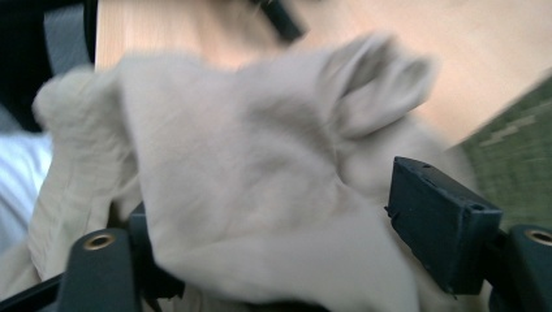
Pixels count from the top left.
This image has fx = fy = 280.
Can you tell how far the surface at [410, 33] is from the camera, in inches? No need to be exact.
11
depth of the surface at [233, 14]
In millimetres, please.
268
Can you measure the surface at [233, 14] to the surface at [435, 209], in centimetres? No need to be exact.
26
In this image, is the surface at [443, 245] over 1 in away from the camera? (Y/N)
Y
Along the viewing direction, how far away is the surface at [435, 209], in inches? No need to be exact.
3
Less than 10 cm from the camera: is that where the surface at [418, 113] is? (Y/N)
N
